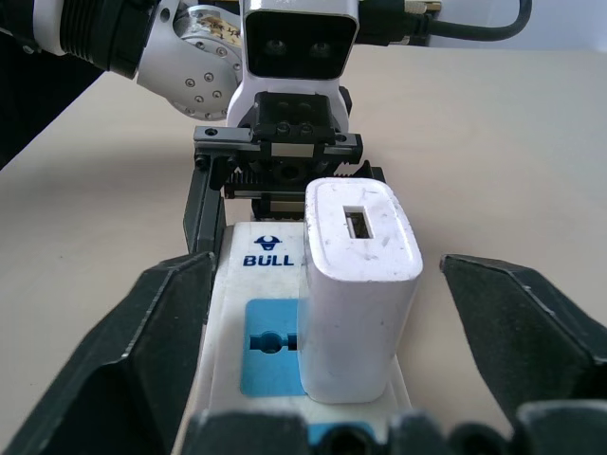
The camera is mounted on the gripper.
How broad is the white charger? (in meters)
0.024
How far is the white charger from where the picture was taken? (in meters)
0.081
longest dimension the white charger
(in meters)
0.062
